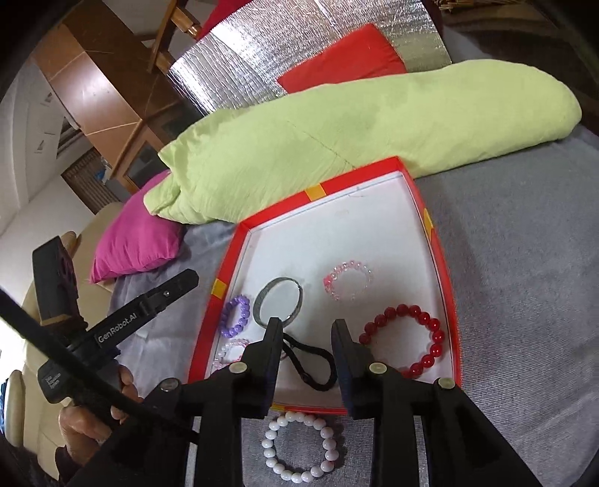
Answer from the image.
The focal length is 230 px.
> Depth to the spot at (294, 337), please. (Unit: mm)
203
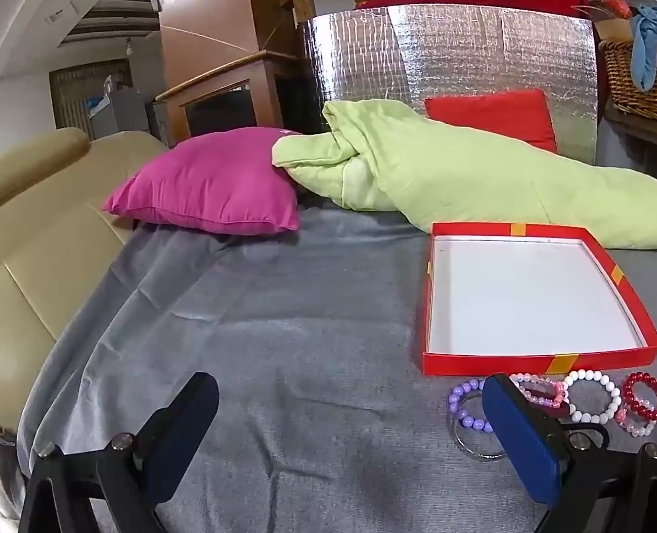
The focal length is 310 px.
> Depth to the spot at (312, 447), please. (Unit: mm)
233
